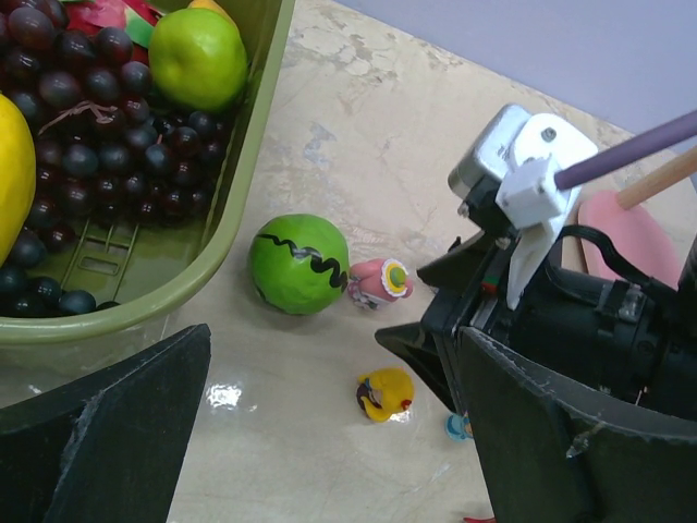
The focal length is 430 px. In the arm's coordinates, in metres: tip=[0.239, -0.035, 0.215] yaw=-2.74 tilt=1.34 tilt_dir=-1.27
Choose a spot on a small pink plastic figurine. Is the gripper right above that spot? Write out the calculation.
Small pink plastic figurine: at (381, 280)
Spot straight below the gripper: (236, 414)
Error right in the picture ≈ 0.097 m
Error up in the picture ≈ 0.104 m
Picture right, in the arm's axes = (cos(yaw), sin(yaw)) = (cos(-2.74), sin(-2.74)) = (-0.920, -0.391)
Picture up, in the arm's axes = (-sin(yaw), cos(yaw)) = (0.391, -0.920)
Move = error right × picture right + error up × picture up = 0.097 × (-0.920, -0.391) + 0.104 × (0.391, -0.920) = (-0.049, -0.134) m
New position = tip + move = (0.239, -0.035) + (-0.049, -0.134) = (0.190, -0.169) m
Distance to move = √((-0.049)² + (-0.134)²) = 0.143 m
Lined up (within 0.02 m)? 0.143 ≥ 0.02, so no
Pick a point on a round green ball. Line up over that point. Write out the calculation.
Round green ball: at (298, 253)
Spot straight below the gripper: (236, 414)
Error right in the picture ≈ 0.019 m
Error up in the picture ≈ 0.102 m
Picture right, in the arm's axes = (cos(yaw), sin(yaw)) = (cos(-2.74), sin(-2.74)) = (-0.920, -0.391)
Picture up, in the arm's axes = (-sin(yaw), cos(yaw)) = (0.391, -0.920)
Move = error right × picture right + error up × picture up = 0.019 × (-0.920, -0.391) + 0.102 × (0.391, -0.920) = (0.022, -0.101) m
New position = tip + move = (0.239, -0.035) + (0.022, -0.101) = (0.261, -0.136) m
Distance to move = √(0.022² + (-0.101)²) = 0.103 m
Lined up before the move (within 0.02 m)? 0.103 ≥ 0.02, so no
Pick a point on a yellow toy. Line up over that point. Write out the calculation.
Yellow toy: at (386, 389)
Spot straight below the gripper: (236, 414)
Error right in the picture ≈ 0.102 m
Error up in the picture ≈ 0.018 m
Picture right, in the arm's axes = (cos(yaw), sin(yaw)) = (cos(-2.74), sin(-2.74)) = (-0.920, -0.391)
Picture up, in the arm's axes = (-sin(yaw), cos(yaw)) = (0.391, -0.920)
Move = error right × picture right + error up × picture up = 0.102 × (-0.920, -0.391) + 0.018 × (0.391, -0.920) = (-0.087, -0.056) m
New position = tip + move = (0.239, -0.035) + (-0.087, -0.056) = (0.152, -0.091) m
Distance to move = √((-0.087)² + (-0.056)²) = 0.103 m
Lined up before the move (within 0.02 m)? 0.103 ≥ 0.02, so no
